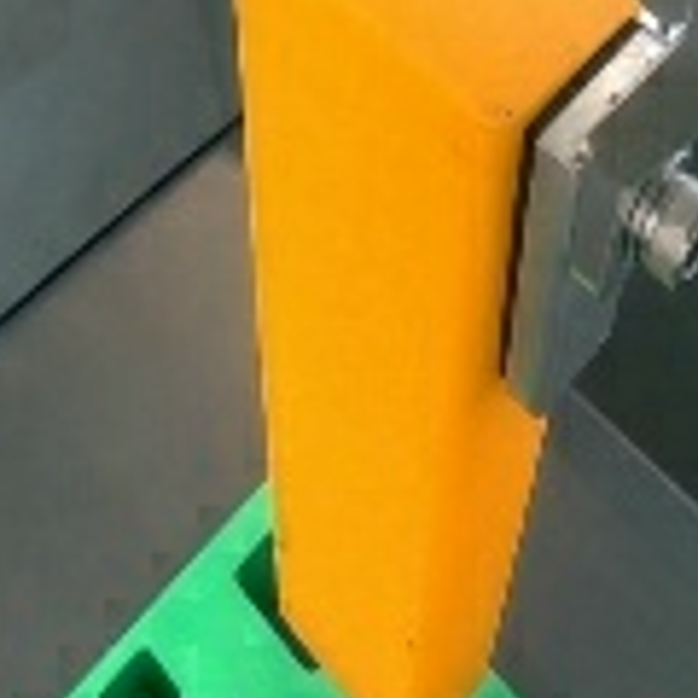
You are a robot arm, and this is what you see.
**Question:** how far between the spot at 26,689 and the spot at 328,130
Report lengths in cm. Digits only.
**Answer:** 36.6

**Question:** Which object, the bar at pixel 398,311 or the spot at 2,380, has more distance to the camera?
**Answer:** spot at 2,380

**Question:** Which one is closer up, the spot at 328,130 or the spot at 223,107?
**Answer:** spot at 328,130

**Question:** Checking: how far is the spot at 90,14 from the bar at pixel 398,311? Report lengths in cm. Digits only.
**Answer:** 48.6

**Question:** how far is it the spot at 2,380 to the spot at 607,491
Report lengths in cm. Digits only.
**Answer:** 33.7

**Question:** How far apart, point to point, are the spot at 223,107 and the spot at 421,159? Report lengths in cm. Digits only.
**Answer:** 50.6

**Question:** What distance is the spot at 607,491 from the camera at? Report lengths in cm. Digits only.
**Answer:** 47.0

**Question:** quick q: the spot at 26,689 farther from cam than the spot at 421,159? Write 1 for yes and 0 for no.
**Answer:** 1

